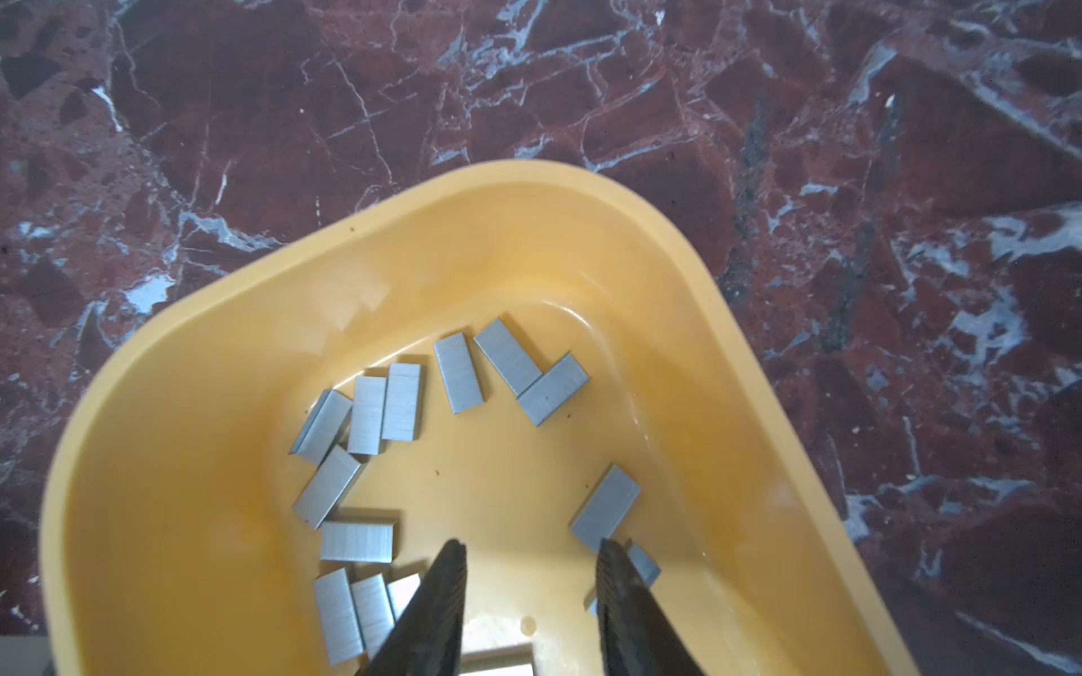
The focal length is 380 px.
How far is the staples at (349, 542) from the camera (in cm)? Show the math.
Real size ≈ 2.6 cm
Edges: (322, 541), (394, 544)
Apparent size = √((394 − 322)² + (544 − 541)²) = 72 px
Distance = focal length × real size / apparent size = 380 × 2.6 / 72 = 13.7 cm
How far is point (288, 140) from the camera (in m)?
0.17
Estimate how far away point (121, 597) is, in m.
0.09
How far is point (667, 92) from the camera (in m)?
0.17
